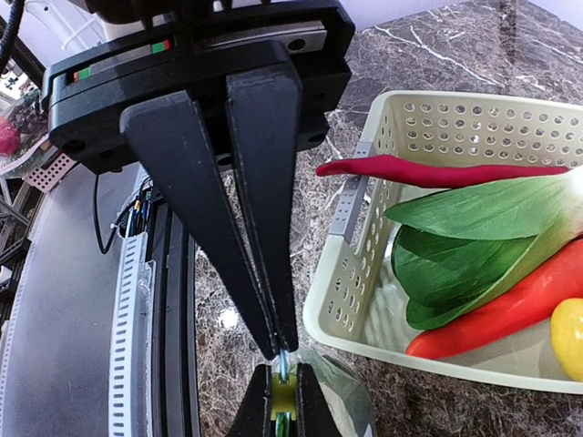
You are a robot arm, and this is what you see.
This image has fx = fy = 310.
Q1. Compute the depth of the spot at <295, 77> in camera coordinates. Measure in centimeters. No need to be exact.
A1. ~8 centimeters

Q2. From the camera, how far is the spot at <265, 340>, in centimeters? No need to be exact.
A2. ~8 centimeters

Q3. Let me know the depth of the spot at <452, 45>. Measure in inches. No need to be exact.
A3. ~15 inches

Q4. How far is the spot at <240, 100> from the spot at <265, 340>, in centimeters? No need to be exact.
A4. ~6 centimeters

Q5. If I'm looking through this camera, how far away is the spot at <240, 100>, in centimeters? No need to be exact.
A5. ~7 centimeters

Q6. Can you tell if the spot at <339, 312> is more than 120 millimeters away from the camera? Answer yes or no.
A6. Yes

